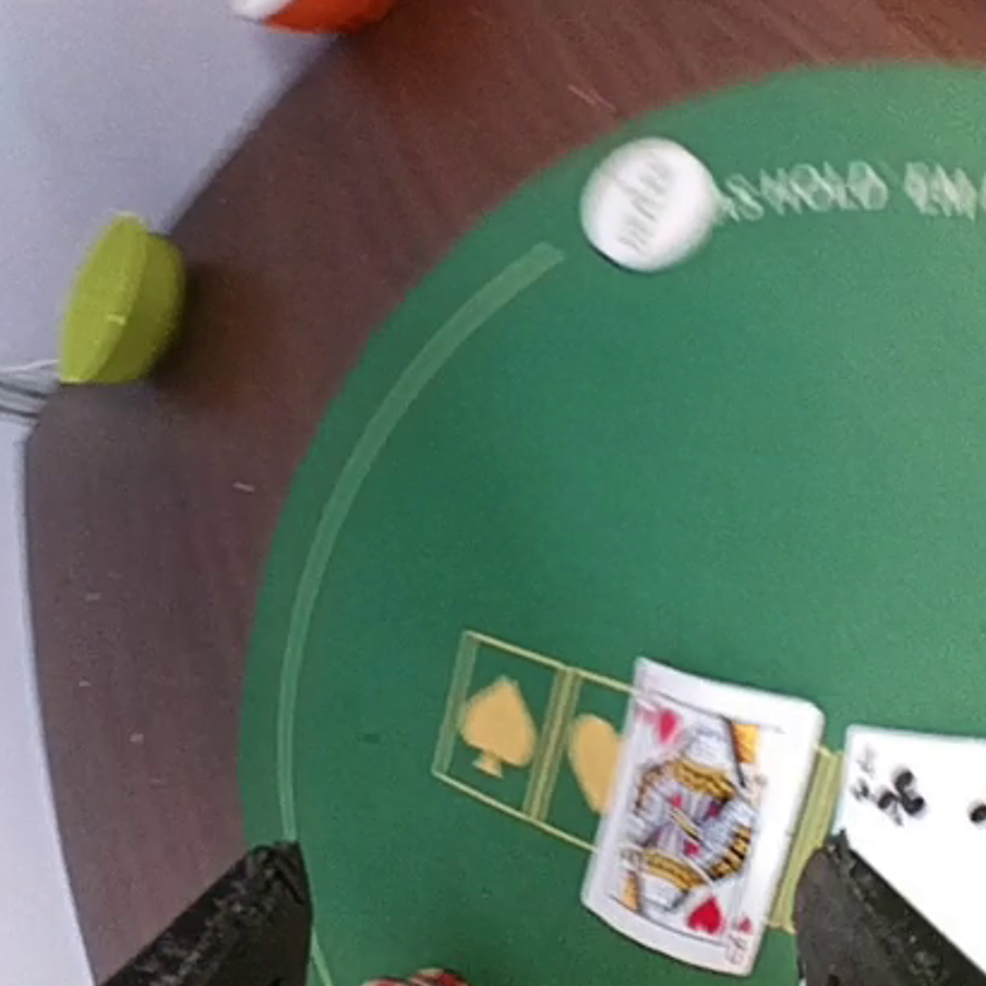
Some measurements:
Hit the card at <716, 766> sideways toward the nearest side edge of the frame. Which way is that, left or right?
Right.
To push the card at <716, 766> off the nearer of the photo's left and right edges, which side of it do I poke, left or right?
Left.
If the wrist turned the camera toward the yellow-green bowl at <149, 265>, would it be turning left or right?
Left.
